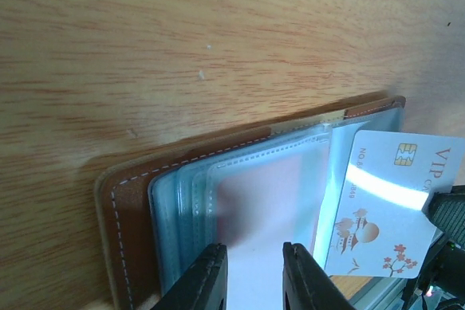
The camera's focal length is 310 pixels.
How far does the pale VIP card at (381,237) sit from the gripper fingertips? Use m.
0.097 meters

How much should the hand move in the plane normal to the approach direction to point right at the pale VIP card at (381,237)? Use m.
right 0.066 meters; down 0.041 meters

